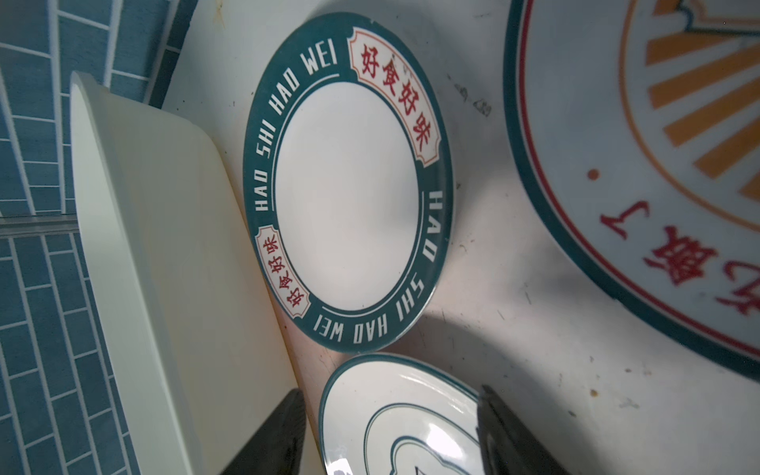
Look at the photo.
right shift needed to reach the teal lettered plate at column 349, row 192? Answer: Nope
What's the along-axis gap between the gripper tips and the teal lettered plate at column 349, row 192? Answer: 10.8 centimeters in the pointing direction.
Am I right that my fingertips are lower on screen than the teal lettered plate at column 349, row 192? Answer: Yep.
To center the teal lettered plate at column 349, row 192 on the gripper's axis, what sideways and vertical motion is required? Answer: It's 2.1 centimeters to the left and 4.0 centimeters up.
